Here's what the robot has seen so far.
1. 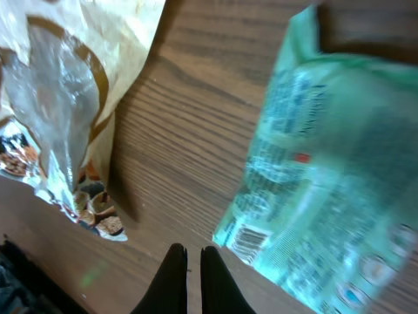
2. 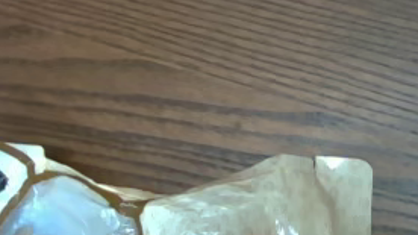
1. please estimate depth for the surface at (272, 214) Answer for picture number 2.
21 centimeters
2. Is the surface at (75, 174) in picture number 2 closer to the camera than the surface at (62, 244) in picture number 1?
Yep
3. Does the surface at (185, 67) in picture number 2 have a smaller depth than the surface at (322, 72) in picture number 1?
Nope
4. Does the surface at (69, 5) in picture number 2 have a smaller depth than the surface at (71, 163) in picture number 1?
Nope
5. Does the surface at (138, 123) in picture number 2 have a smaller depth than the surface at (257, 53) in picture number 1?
Nope
